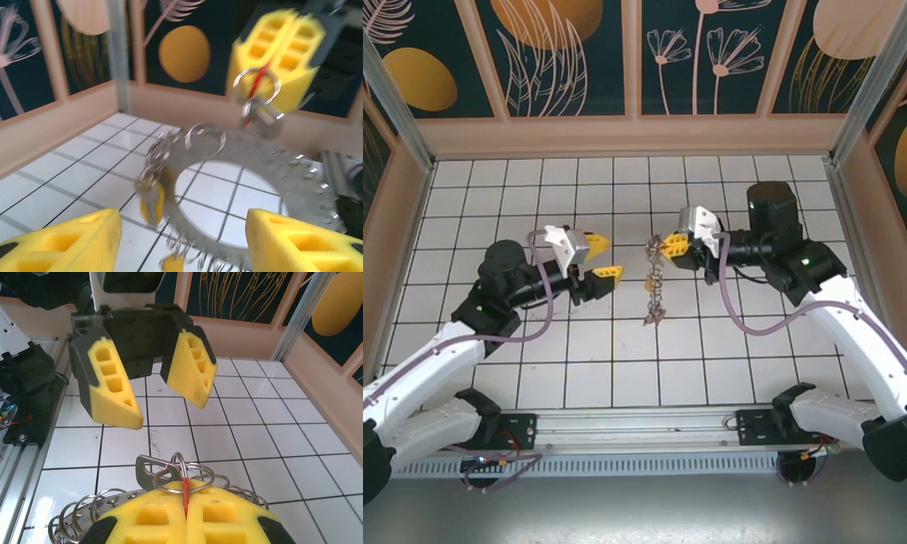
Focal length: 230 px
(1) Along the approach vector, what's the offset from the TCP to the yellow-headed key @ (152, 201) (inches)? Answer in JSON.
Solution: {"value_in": 2.5}
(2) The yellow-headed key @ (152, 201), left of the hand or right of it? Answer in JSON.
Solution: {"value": "left"}
